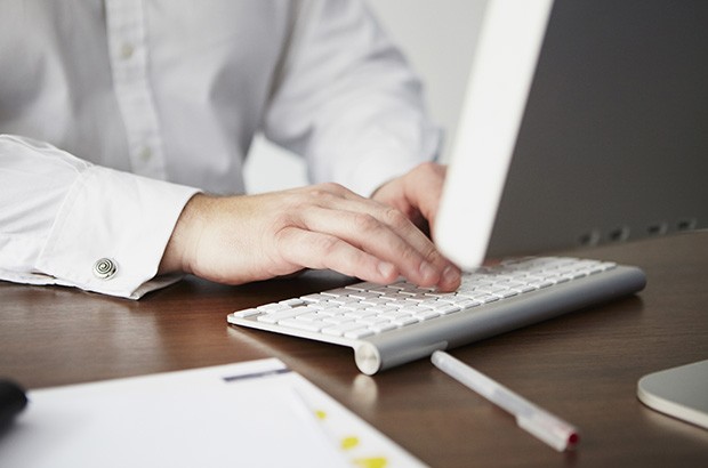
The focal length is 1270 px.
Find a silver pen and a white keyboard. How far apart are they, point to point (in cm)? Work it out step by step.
Silver pen: pixel (512, 404), depth ≈ 64.2 cm
White keyboard: pixel (443, 315), depth ≈ 73.2 cm
Gap across the image ≈ 4.8 cm
Depth gap = 73.2 − 64.2 = 9.0 cm
Straight-line distance = √(gap across the image² + depth gap²) = √(4.8² + 9.0²) = 10.2 cm
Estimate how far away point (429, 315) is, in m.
0.728
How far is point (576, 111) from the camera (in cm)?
62.1
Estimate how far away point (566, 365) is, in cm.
70.4
